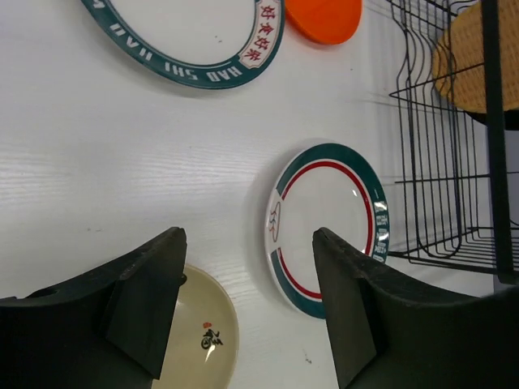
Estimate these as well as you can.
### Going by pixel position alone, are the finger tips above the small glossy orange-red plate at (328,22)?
No.

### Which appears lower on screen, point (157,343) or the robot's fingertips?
Point (157,343).

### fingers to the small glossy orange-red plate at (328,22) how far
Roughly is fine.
34 cm.

